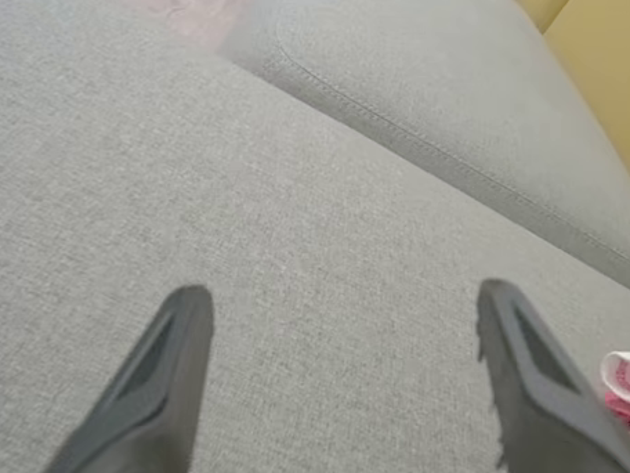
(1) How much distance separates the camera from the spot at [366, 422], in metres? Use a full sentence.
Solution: Measured from the camera, the spot at [366, 422] is 0.257 metres away.
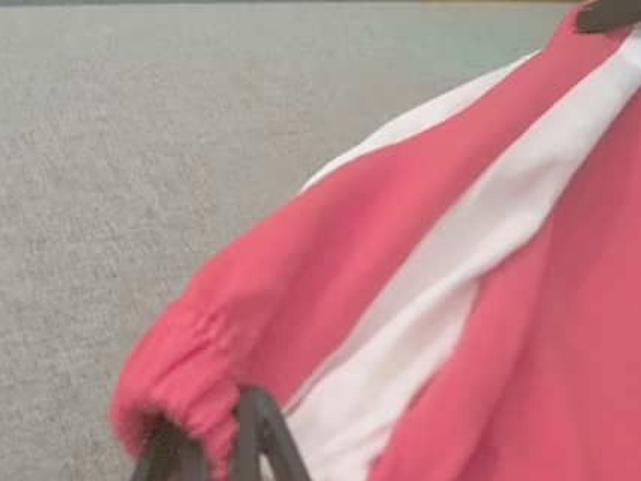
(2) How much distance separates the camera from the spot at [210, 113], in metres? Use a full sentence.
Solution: Measured from the camera, the spot at [210, 113] is 0.289 metres away.
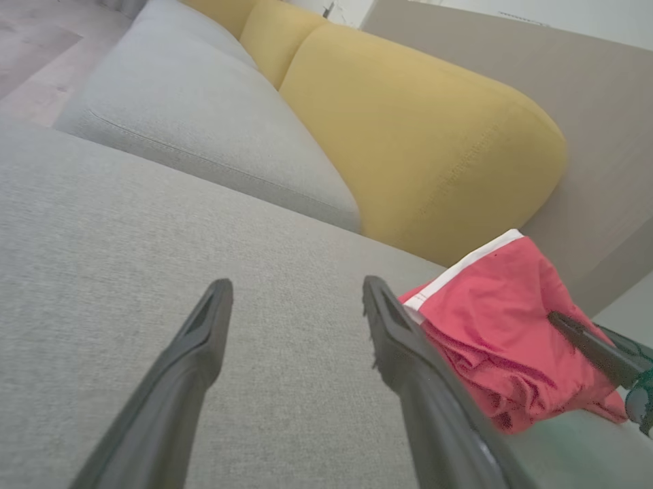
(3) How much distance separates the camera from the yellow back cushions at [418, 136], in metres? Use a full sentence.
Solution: Measured from the camera, the yellow back cushions at [418, 136] is 0.724 metres away.
